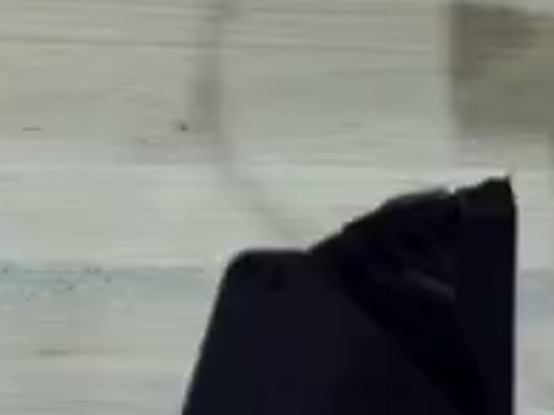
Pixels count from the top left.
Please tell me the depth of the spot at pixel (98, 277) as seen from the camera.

about 499 millimeters

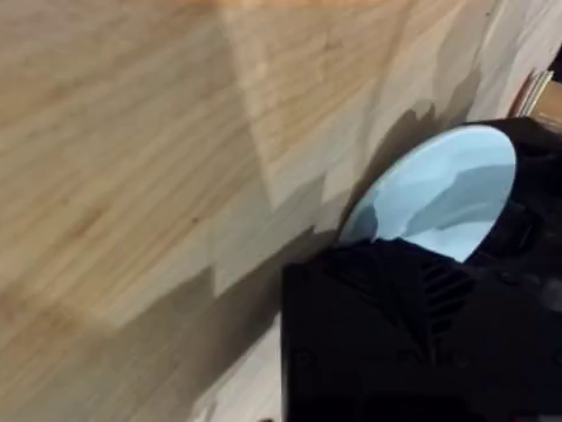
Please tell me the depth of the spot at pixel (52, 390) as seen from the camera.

about 84 millimeters

